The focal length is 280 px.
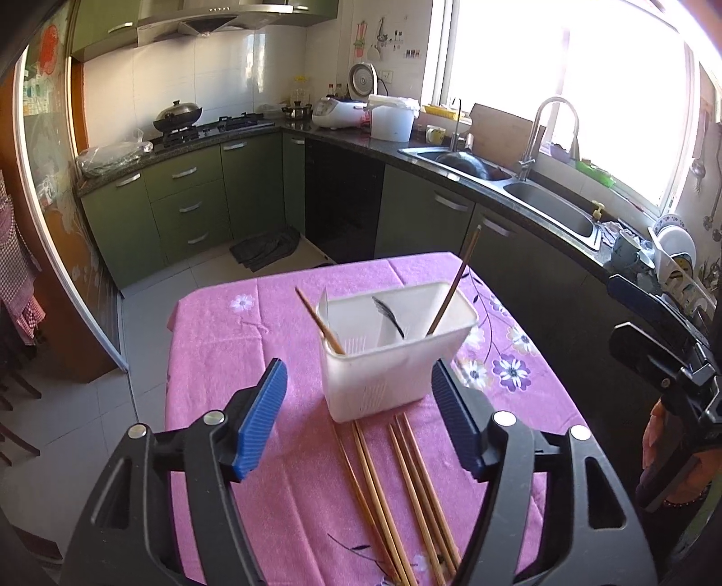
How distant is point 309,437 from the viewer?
11.65 inches

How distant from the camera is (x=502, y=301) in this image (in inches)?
32.64

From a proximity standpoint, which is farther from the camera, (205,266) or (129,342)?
(205,266)

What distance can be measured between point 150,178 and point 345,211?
3.600ft

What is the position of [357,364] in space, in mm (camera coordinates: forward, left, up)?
(214, 1, -55)

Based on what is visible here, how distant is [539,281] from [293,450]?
2.514 ft

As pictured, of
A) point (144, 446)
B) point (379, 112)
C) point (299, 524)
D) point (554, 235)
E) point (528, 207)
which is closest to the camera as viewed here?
point (144, 446)

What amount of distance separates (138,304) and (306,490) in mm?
1682

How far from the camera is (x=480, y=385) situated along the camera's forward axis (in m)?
0.364

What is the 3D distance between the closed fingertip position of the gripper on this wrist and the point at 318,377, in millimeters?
248

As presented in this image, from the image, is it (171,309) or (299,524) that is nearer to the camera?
(299,524)

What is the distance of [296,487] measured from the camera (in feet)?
0.817

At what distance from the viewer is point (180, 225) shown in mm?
1376

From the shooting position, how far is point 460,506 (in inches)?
9.30

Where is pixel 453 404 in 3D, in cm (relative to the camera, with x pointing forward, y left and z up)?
(8.5, -3.2, -3.7)

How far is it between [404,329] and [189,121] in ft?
5.705

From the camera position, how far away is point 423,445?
297mm

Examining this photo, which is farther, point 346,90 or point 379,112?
point 346,90

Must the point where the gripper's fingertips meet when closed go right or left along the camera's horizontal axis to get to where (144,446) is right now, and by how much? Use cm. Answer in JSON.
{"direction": "left", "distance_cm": 6.2}

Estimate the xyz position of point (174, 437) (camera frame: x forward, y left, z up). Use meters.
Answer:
(0.065, 0.059, -0.046)

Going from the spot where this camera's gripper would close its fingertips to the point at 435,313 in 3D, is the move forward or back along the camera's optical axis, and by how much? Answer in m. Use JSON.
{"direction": "forward", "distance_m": 0.159}

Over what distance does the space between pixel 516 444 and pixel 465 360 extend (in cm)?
36.0

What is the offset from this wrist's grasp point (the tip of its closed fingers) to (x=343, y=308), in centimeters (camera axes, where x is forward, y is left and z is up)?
(11.9, 1.4, 2.3)

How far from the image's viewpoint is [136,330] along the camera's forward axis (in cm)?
118.0

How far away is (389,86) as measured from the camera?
134.6 centimetres

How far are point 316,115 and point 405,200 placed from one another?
77.7 cm

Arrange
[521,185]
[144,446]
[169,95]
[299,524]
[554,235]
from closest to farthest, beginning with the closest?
[144,446] → [299,524] → [554,235] → [521,185] → [169,95]
